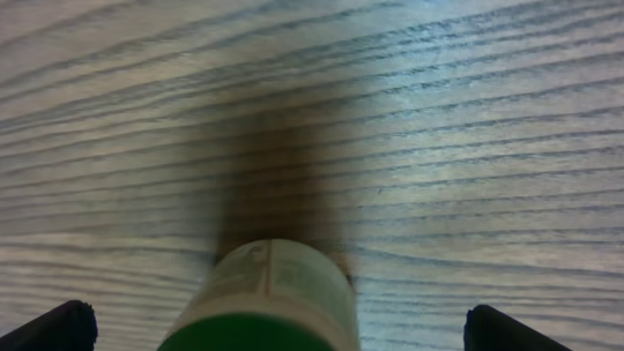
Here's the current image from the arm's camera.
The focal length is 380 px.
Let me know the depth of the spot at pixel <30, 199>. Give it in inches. Approximately 6.6 inches.
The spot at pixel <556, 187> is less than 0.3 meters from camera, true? Yes.
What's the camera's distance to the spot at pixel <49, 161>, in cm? Depth: 16.2 centimeters.
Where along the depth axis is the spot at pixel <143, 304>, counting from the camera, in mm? The depth is 173 millimeters.
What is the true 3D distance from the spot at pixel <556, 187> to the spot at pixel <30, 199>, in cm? 22.8 centimeters or so.
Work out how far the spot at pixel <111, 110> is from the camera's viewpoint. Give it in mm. I'd say 156 millimeters.
